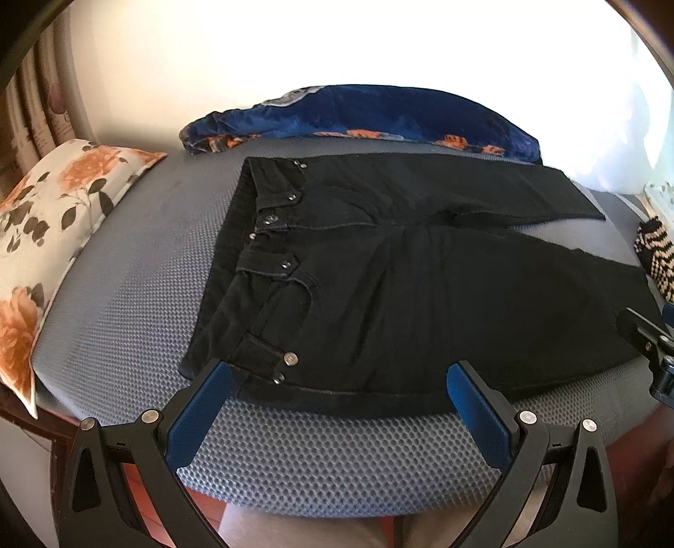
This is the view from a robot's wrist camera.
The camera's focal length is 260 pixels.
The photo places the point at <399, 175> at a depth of 36 centimetres.
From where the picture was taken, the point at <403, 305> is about 23 centimetres away.
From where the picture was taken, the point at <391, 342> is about 20 centimetres away.
